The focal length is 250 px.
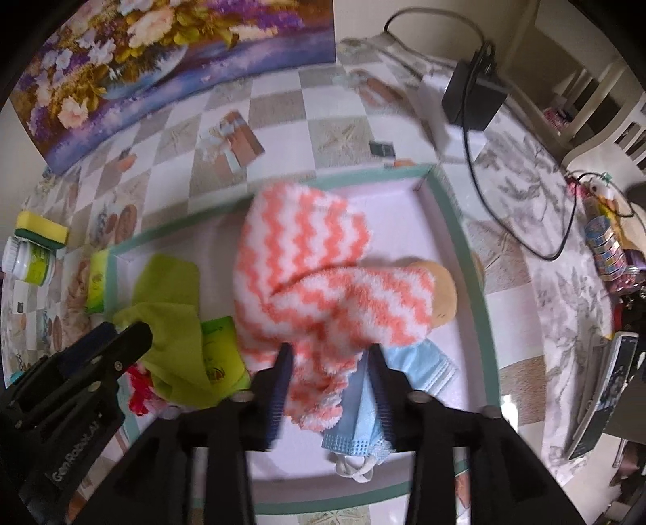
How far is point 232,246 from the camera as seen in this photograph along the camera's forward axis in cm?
18.6

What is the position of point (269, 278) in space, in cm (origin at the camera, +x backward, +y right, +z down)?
(-13.9, -3.3, -0.4)

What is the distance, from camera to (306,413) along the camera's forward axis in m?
0.139

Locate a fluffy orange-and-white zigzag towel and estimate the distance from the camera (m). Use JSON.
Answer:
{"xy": [307, 259], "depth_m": 0.147}

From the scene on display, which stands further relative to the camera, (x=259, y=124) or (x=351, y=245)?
(x=259, y=124)

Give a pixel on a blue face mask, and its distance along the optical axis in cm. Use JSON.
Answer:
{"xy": [363, 424], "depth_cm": 13.1}

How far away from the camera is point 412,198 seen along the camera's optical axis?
0.193 m

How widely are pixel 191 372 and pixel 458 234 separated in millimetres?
204

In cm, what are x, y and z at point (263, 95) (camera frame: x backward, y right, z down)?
(-22.7, -7.7, -22.8)

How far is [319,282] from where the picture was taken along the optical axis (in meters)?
0.144

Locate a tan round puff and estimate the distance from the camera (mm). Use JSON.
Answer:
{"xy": [444, 291], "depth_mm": 161}

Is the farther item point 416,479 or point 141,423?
point 141,423

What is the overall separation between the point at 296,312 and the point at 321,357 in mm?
32

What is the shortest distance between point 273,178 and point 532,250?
25.1 centimetres

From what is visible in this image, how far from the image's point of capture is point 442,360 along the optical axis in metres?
0.145

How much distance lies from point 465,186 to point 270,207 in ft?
0.618

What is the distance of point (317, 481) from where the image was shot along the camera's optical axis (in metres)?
0.150

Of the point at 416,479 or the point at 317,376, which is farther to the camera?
the point at 317,376

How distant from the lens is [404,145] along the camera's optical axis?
0.209 meters

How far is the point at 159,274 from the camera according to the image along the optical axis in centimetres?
17.8

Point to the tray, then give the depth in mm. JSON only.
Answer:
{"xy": [458, 226], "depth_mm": 160}
